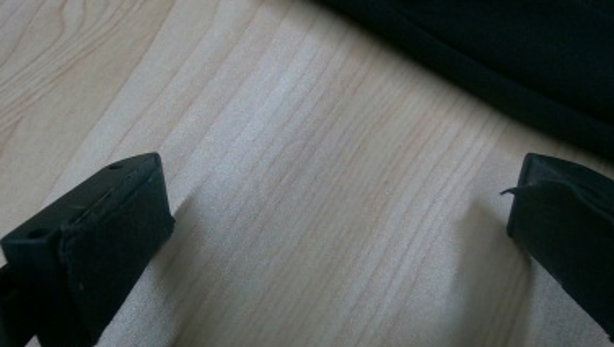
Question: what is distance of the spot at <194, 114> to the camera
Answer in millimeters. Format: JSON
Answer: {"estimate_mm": 110}

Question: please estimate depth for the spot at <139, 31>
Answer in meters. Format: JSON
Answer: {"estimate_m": 0.123}

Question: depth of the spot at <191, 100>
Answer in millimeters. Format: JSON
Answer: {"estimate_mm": 112}

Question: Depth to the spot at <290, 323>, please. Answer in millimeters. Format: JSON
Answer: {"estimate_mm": 86}

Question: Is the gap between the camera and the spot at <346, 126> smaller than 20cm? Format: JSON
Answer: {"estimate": true}

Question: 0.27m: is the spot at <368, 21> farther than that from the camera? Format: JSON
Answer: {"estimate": false}

